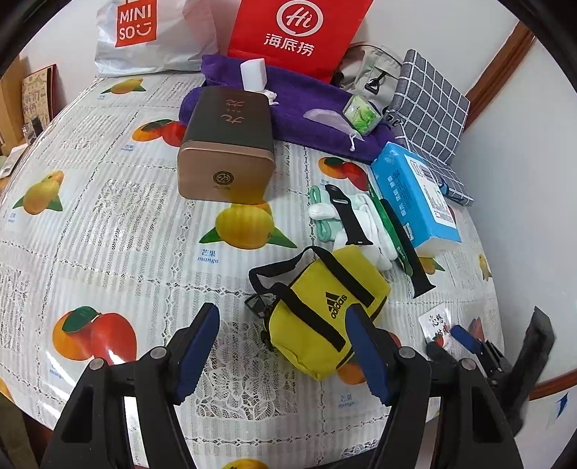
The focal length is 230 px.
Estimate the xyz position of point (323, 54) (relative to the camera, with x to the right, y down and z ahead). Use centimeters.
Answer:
(7.2, -36.5, 35.3)

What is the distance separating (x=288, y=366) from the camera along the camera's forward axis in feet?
0.519

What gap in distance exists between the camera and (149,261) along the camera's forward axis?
15.9cm

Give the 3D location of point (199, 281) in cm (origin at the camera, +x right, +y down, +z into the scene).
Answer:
(-7.0, 3.7, 16.7)

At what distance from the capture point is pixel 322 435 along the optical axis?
13.2 cm

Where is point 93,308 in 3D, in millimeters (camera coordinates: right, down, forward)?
(-151, 54, 122)

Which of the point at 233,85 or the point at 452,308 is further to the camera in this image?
the point at 233,85

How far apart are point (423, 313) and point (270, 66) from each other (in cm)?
48.5

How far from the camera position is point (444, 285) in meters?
0.273

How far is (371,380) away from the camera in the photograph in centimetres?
7.1

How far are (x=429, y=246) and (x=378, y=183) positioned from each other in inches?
4.88

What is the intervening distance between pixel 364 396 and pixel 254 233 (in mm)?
184

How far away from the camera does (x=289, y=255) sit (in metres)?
0.209

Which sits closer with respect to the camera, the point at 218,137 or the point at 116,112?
the point at 218,137

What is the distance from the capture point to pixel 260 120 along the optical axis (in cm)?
19.7

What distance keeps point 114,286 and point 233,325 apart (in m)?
0.102

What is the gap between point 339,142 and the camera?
0.298 m

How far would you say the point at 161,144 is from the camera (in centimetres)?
22.3

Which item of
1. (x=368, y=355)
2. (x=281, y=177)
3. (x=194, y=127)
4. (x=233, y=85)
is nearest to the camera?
(x=368, y=355)

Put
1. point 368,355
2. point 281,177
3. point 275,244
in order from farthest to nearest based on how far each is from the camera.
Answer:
point 281,177 → point 275,244 → point 368,355

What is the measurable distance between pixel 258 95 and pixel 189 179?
0.421ft

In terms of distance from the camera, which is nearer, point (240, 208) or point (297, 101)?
point (240, 208)

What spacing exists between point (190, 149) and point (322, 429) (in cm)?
24.7
